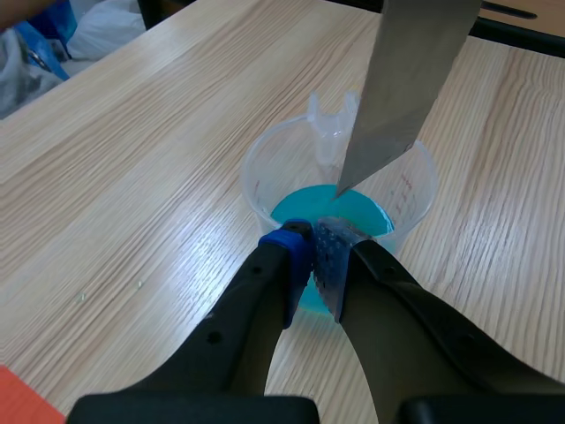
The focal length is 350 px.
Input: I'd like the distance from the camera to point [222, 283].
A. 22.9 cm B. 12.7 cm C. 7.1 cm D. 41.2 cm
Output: A
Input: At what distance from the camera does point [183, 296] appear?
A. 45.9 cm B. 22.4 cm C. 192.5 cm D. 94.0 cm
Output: B
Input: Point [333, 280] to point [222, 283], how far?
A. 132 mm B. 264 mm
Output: A
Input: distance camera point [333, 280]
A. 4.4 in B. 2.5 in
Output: A
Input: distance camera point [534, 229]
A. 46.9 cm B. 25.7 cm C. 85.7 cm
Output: B
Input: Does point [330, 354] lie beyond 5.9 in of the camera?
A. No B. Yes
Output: B
